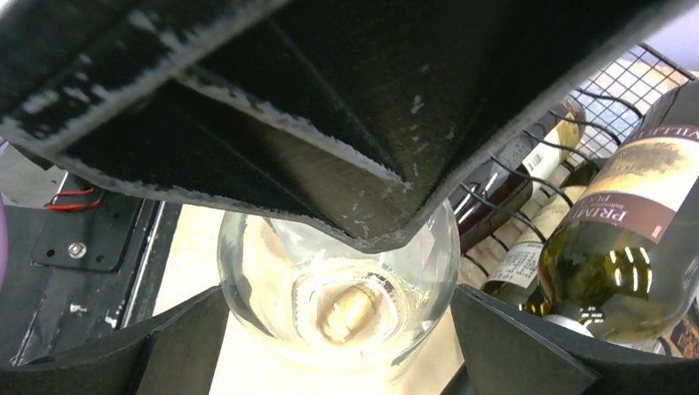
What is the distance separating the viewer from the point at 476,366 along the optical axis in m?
0.119

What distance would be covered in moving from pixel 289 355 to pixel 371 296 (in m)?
0.032

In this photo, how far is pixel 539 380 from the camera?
3.21 inches

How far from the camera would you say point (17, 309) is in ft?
0.989

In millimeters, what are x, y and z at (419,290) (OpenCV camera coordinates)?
(23, 30, 125)

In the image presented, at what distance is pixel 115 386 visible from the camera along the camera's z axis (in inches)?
2.79

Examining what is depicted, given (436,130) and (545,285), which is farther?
(545,285)

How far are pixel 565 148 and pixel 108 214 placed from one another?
419 millimetres

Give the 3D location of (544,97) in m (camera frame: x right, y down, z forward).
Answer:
(0.025, -0.013, 0.050)

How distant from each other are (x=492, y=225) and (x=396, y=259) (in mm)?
236

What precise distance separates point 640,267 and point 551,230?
120mm

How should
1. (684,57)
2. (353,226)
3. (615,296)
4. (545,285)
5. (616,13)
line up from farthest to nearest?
(684,57), (545,285), (615,296), (353,226), (616,13)

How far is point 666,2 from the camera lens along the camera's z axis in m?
0.037

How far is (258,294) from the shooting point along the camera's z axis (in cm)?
12.0

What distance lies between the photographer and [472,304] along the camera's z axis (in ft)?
0.401

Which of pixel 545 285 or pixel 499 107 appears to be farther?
pixel 545 285

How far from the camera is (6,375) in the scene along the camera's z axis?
0.158 feet

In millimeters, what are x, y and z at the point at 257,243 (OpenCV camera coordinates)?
(-29, 15, 121)

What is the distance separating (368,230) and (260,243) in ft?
0.143

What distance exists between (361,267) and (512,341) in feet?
0.153

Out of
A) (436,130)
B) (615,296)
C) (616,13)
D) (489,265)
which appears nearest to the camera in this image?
(616,13)

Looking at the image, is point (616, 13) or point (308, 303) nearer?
point (616, 13)

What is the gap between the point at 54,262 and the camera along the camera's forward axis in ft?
1.041
